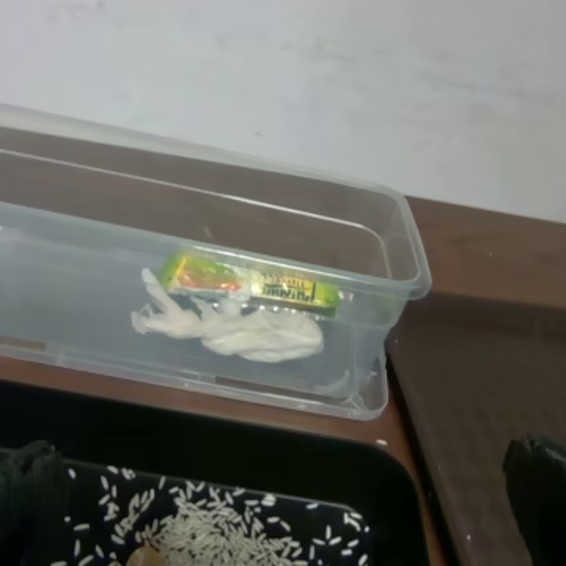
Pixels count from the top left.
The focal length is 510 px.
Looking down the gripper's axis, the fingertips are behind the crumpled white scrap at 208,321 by 181 millimetres.
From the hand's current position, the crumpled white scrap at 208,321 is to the left.
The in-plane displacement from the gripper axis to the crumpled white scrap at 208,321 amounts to 42 millimetres to the left and 75 millimetres down.
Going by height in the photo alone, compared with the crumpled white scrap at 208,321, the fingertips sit lower.
